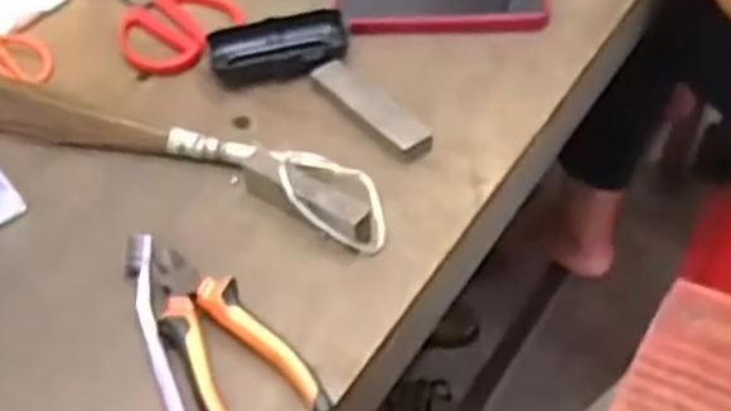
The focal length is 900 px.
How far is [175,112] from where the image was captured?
65.5 cm

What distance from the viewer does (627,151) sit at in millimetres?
1175

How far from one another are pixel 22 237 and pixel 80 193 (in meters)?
0.050

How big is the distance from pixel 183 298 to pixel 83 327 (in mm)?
64

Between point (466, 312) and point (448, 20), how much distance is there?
708 mm

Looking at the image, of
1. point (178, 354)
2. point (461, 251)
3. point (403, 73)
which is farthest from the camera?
point (403, 73)

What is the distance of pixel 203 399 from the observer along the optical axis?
0.482 metres

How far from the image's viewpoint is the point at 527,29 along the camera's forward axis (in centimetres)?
71.9

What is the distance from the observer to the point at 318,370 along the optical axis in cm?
50.4

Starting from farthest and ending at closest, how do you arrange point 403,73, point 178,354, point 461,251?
point 403,73
point 461,251
point 178,354

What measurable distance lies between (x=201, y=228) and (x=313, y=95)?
14.5cm

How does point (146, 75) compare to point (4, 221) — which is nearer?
point (4, 221)

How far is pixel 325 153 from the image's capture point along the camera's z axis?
24.47 inches

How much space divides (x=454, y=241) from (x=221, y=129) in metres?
0.188

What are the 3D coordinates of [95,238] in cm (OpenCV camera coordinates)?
(-18.1, 2.2, 58.0)

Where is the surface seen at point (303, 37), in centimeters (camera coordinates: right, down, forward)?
(-5.1, -13.3, 71.0)

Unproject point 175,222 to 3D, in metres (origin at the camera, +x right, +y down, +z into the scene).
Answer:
(-0.129, 0.011, 0.593)

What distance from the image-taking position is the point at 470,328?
134.7cm

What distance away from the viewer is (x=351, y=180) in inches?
23.47

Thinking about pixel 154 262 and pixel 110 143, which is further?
pixel 110 143

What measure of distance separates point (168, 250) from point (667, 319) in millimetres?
310

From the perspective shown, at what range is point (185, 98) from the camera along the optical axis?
0.672 metres

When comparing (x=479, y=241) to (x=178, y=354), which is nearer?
(x=178, y=354)
